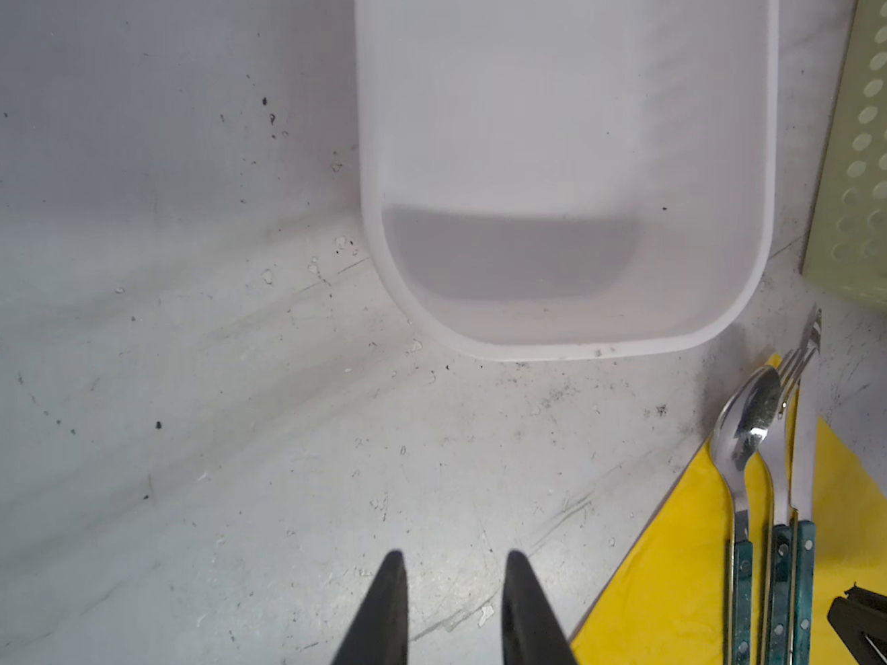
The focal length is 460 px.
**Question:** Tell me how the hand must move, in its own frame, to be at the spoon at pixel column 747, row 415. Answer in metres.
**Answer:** 0.156 m right, 0.063 m down, 0.132 m forward

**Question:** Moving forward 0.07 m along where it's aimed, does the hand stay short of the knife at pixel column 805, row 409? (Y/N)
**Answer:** Y

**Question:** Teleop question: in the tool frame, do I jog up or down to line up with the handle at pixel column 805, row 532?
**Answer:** down

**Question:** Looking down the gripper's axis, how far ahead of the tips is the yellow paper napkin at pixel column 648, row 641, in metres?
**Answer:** 0.089 m

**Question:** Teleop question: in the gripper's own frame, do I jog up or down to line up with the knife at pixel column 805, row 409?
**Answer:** down

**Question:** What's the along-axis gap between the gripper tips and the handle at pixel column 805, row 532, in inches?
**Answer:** 5.1 in

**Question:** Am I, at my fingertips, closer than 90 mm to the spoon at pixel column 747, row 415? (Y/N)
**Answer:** N

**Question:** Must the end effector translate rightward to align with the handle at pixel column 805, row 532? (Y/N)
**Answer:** Y

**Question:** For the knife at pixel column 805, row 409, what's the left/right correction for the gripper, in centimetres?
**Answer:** 21.8 cm right

